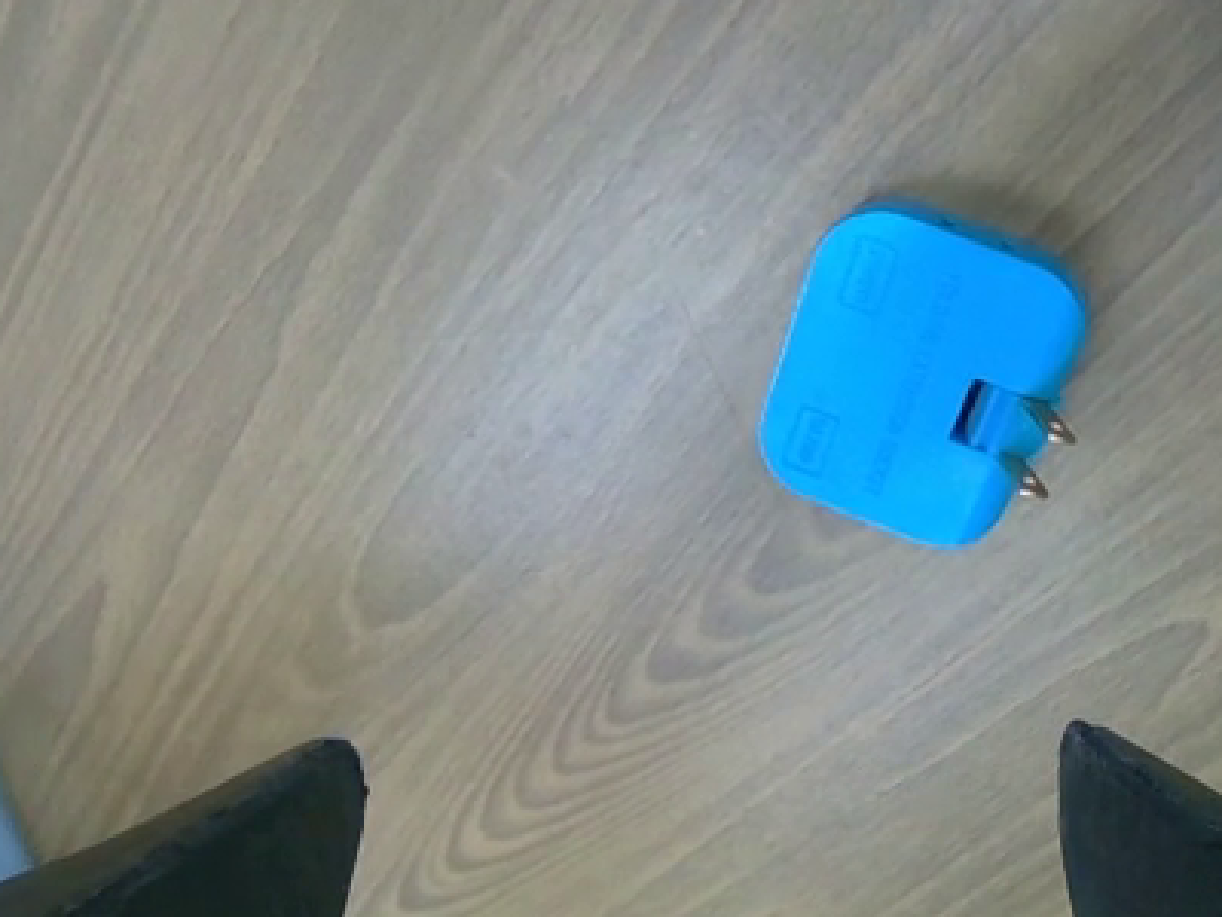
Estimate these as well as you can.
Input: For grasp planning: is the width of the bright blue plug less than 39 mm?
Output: no
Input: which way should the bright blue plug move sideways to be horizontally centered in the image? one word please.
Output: left
